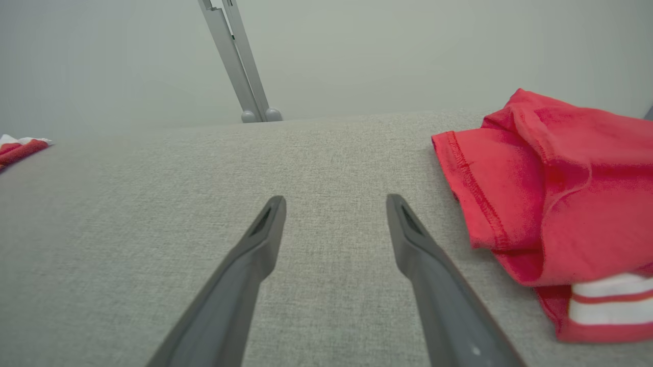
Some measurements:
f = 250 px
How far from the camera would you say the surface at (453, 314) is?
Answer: Approximately 6 centimeters.
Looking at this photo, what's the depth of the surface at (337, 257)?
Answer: Approximately 16 centimeters.
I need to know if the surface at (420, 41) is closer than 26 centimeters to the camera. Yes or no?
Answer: No.
